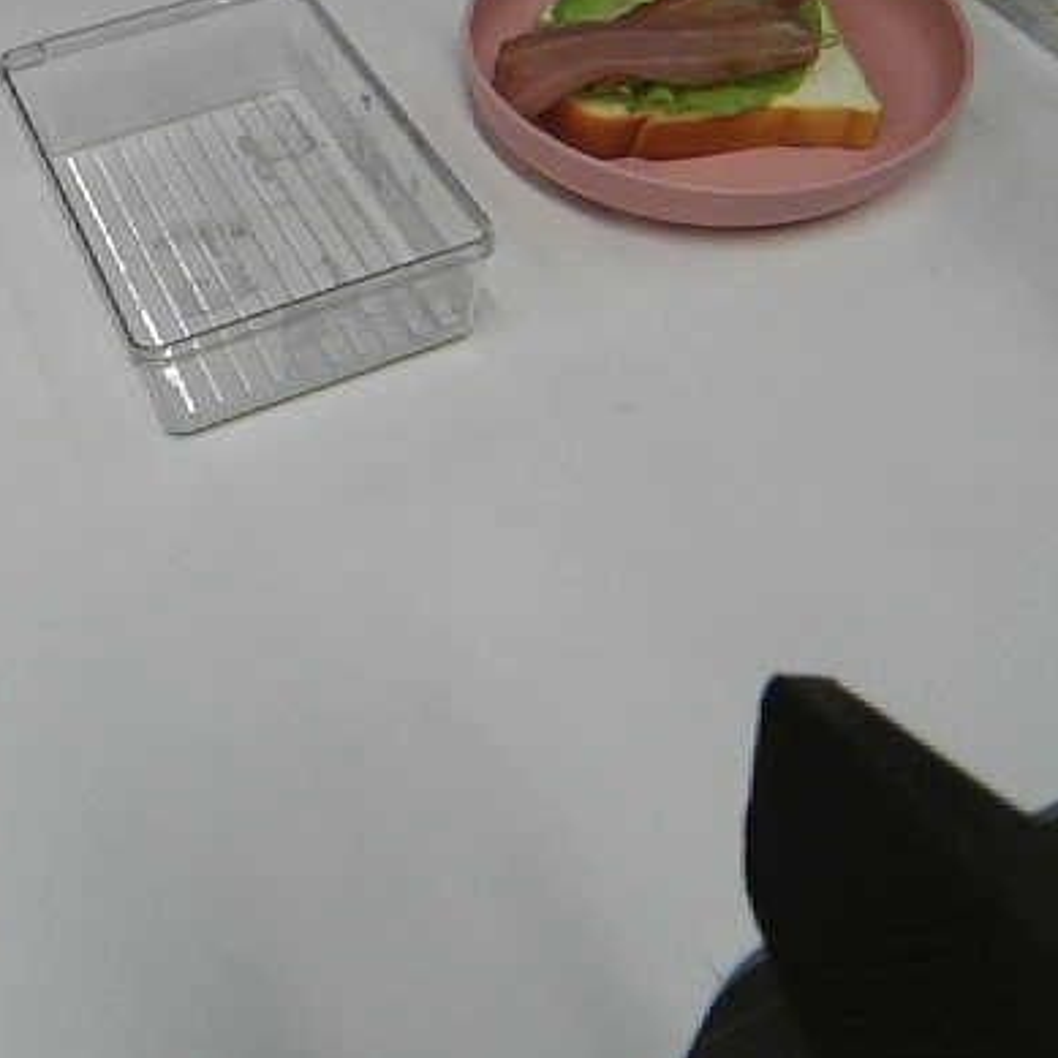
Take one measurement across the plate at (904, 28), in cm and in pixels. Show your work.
Real size ≈ 20.3 cm
Edge pixels: (469, 63), (972, 63)
Size in pixels = 972 - 469 = 503 px
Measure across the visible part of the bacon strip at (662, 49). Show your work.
Real size ≈ 12.5 cm
Edge pixels: (497, 79), (802, 24)
Size in pixels = √((802 - 497)² + (79 - 24)²) = 310 px
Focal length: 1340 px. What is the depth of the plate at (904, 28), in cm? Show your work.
Distance from the camera = focal length · real size / size in pixels = 1340 · 20.3 / 503 = 54.1 cm
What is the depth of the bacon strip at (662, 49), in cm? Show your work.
Distance from the camera = focal length · real size / size in pixels = 1340 · 12.5 / 310 = 54.0 cm
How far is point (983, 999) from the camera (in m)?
0.08
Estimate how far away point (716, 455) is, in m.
0.46
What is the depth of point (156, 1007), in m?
0.35
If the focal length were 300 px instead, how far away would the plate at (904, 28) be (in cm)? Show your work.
Distance from the camera = focal length · real size / size in pixels = 300 · 20.3 / 503 = 12.1 cm
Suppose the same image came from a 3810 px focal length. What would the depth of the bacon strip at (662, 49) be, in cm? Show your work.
Distance from the camera = focal length · real size / size in pixels = 3810 · 12.5 / 310 = 153.6 cm
